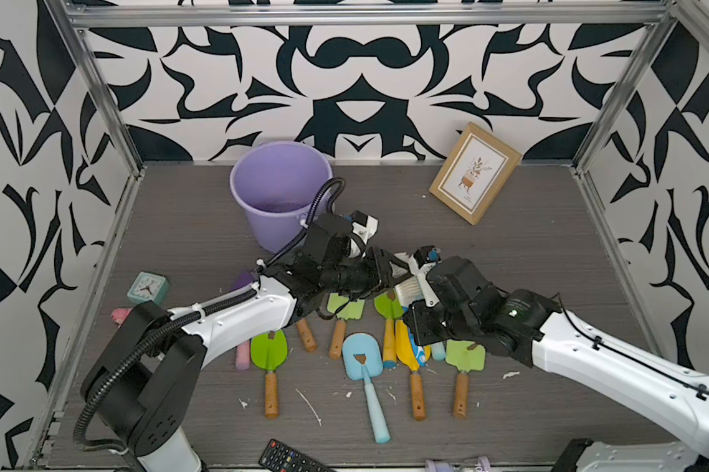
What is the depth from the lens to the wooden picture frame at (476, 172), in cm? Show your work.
Edges: (453, 207), (499, 138)
Actual span ≈ 18.8 cm
Span in the image = √((499 - 453)² + (207 - 138)²) = 83 px
Focal length ≈ 470 px
Depth = focal length · actual span / span in the image = 470 · 18.8 / 83 = 106.5 cm
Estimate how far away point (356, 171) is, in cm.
123.6
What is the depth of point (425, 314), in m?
0.721
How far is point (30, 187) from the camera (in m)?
0.864
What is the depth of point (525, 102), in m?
1.138
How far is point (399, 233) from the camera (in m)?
1.095
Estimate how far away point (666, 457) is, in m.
0.530
